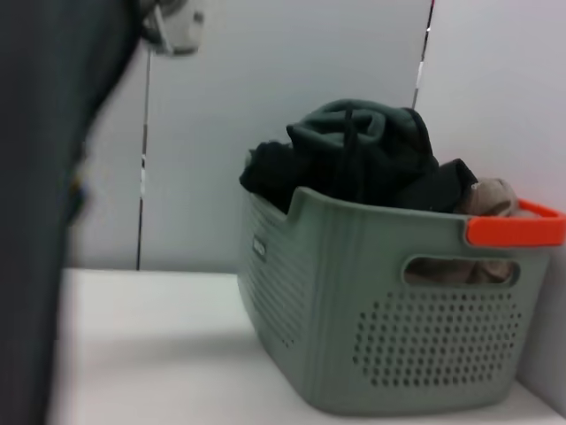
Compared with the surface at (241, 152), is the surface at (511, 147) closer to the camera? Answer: Yes.
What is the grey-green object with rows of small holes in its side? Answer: It is a plastic basket.
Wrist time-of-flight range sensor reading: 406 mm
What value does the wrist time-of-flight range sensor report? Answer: The wrist time-of-flight range sensor reports 406 mm.
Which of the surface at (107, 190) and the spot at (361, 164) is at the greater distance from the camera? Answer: The surface at (107, 190).
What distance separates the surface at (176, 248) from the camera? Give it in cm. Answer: 77.9 cm.
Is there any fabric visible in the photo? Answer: Yes, there is fabric visible in the photo.
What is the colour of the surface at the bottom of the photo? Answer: White.
